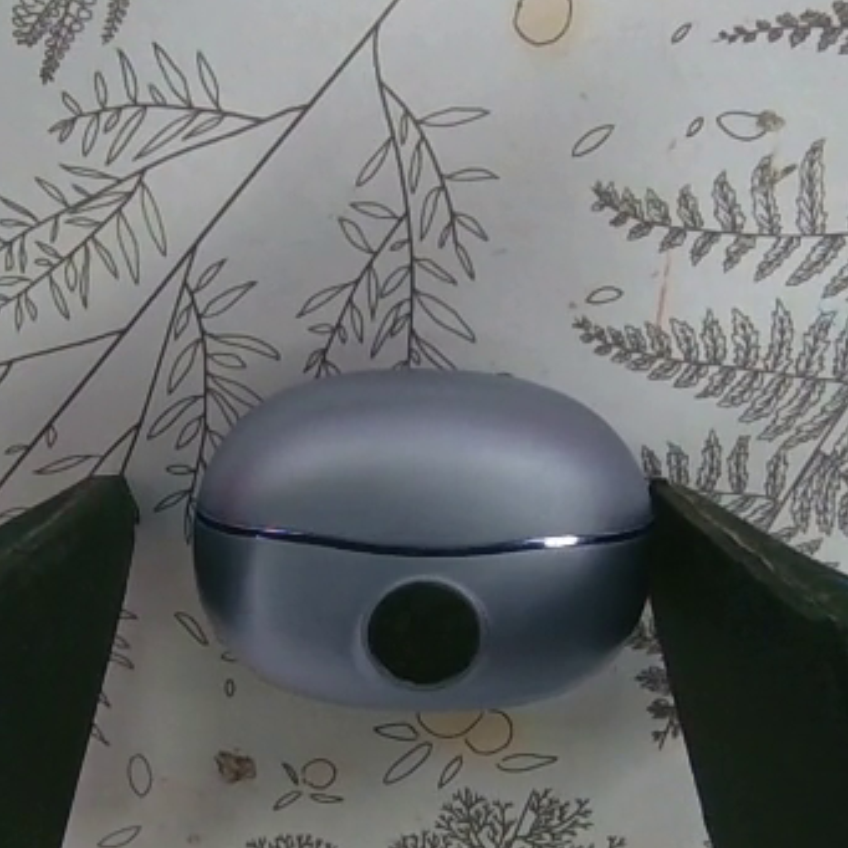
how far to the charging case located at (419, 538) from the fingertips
2.8 cm
